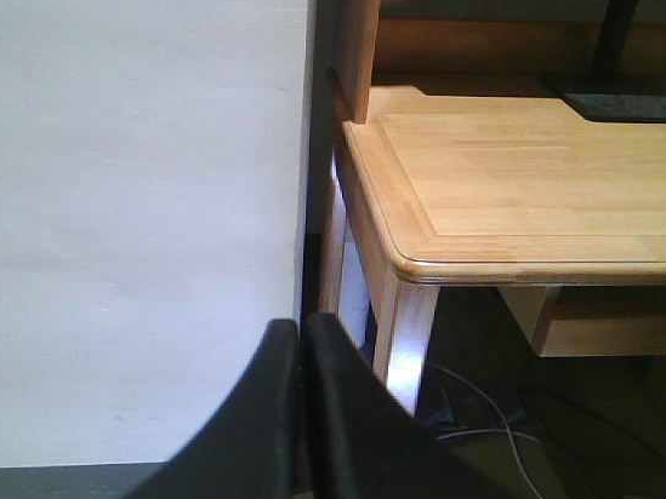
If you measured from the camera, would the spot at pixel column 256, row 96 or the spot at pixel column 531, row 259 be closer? The spot at pixel column 531, row 259.
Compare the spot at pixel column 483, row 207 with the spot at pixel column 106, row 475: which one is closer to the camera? The spot at pixel column 483, row 207.
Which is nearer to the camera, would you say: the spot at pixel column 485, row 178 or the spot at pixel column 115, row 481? The spot at pixel column 485, row 178.
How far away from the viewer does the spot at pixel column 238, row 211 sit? Around 782 mm.
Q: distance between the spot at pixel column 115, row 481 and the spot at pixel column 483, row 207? Around 799 mm.
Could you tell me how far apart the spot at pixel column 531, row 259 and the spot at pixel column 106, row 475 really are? Around 828 mm.
